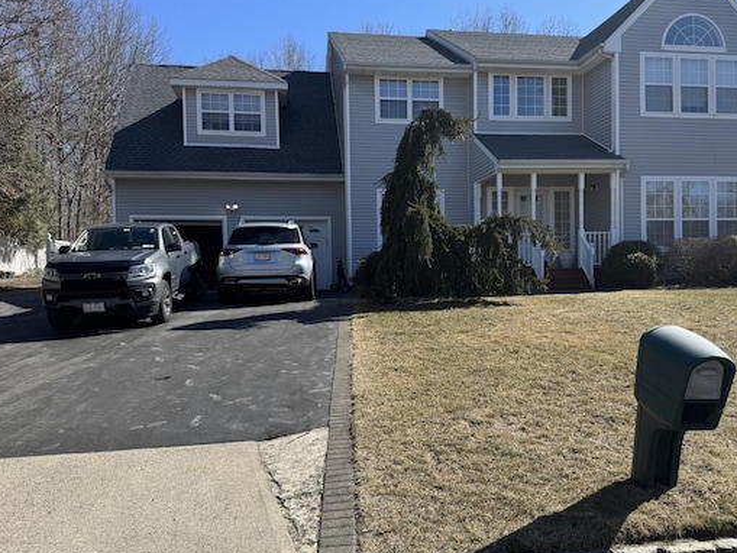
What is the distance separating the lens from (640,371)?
13.0ft

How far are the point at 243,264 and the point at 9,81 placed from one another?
32.7ft

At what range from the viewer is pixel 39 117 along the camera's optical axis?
18705 mm

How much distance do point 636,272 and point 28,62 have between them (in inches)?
731

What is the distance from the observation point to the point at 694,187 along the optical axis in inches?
697

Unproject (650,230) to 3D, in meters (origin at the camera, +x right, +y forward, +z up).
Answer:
(8.20, 17.59, 1.33)

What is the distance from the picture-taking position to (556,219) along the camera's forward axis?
63.3 ft

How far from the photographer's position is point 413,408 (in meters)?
5.71

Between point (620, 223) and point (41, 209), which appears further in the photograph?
point (41, 209)

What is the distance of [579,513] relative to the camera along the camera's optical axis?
3.78 m

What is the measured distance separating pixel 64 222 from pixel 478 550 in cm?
3803

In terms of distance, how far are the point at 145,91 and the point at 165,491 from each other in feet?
62.0

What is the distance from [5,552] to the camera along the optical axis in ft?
12.0

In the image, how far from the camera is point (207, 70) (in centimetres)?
1906

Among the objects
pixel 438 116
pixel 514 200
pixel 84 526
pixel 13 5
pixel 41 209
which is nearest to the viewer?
pixel 84 526

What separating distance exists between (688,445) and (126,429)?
15.8ft

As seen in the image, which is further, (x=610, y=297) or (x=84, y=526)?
(x=610, y=297)

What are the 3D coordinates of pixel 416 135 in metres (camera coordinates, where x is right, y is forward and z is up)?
(0.98, 12.58, 2.88)

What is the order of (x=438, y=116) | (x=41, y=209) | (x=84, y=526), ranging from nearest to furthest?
(x=84, y=526) → (x=438, y=116) → (x=41, y=209)

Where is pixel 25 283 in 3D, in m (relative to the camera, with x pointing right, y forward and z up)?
(-12.29, 22.67, -0.24)

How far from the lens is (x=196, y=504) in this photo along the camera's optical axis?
4.18 metres

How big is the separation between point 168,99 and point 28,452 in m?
17.2

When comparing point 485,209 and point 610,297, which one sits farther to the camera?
point 485,209
